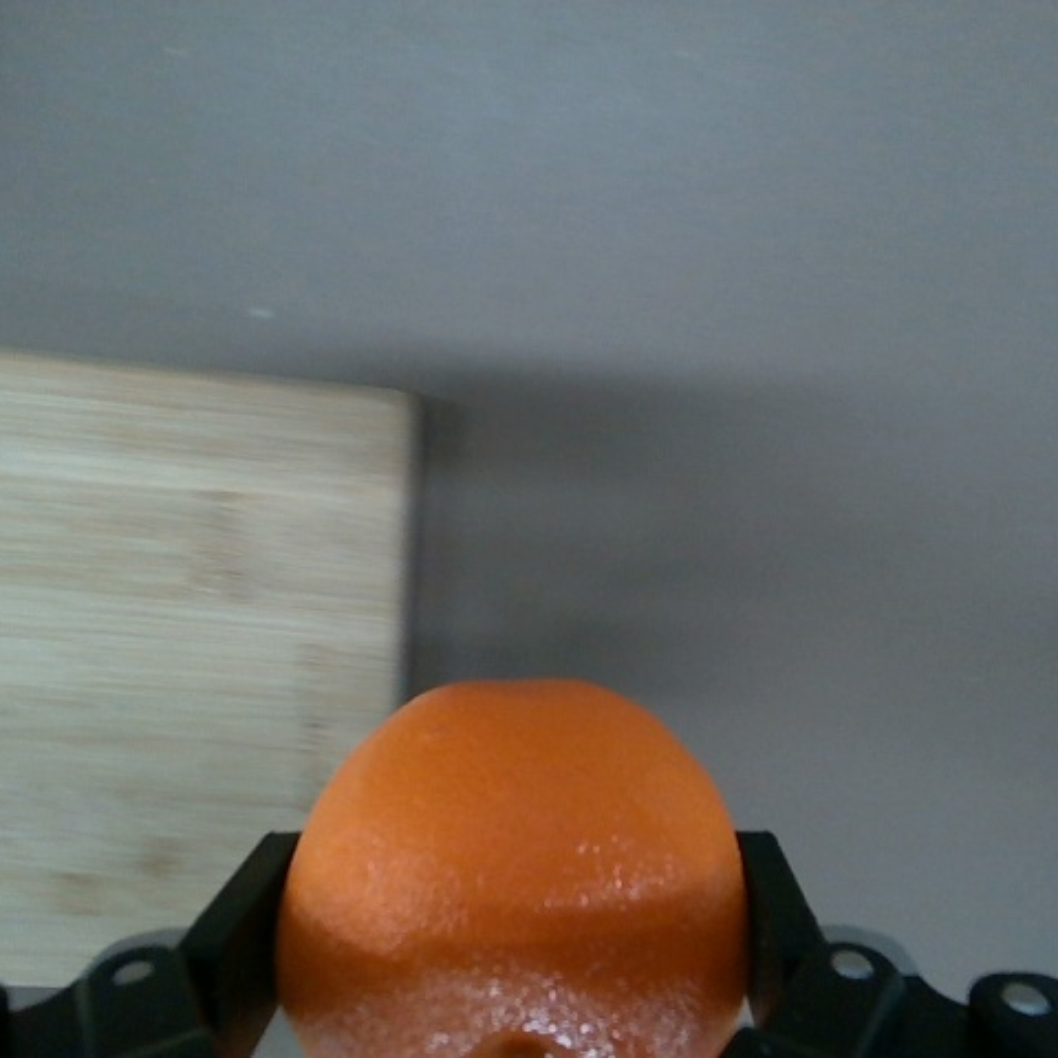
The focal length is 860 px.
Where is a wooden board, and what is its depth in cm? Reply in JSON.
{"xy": [133, 574], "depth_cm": 27.1}
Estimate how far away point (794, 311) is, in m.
0.269
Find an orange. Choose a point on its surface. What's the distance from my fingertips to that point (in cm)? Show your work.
Where the fingertips would meet: at (519, 861), depth ≈ 16.4 cm
Orange: at (514, 880), depth ≈ 11.7 cm
Forward = object depth - fingertip depth = 11.7 - 16.4 = -4.7 cm
Right of the fingertips ≈ 0.2 cm
Down from the fingertips ≈ -1.5 cm
Straight-line distance = sqrt(forward^2 + right^2 + down^2) = sqrt((-4.7)^2 + 0.2^2 + (-1.5)^2) = 4.9 cm
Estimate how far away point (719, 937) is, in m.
0.125
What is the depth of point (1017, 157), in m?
0.258
